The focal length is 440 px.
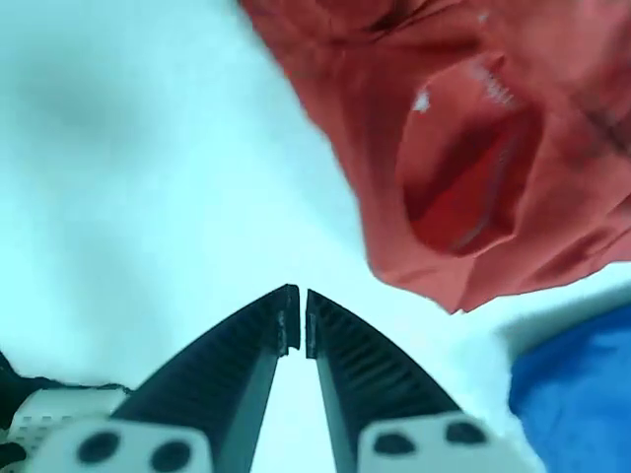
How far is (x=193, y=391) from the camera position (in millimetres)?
88

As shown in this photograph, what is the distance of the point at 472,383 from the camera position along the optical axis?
9.68 inches

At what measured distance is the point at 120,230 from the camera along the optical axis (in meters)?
0.208

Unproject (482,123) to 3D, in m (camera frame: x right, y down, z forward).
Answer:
(0.066, -0.047, 0.187)

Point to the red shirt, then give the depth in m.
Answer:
(473, 168), 0.194 m

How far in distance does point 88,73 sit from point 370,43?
114mm

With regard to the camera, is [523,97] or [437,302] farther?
[437,302]

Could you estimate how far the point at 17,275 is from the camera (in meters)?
0.218

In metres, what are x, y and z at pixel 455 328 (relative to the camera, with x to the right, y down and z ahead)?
(0.067, 0.048, 0.231)

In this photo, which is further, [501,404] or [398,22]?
[501,404]

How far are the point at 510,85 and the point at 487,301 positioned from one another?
3.94 inches

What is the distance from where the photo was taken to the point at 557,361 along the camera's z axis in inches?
8.44

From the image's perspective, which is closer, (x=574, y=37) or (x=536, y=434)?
(x=574, y=37)

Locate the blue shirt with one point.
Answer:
(582,395)

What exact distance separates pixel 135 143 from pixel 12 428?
17.0cm

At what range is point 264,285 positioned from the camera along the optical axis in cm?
22.0

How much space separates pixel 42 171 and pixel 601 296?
0.270 meters

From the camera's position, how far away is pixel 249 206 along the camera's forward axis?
0.203 metres

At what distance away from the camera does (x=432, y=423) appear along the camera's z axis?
0.256 ft
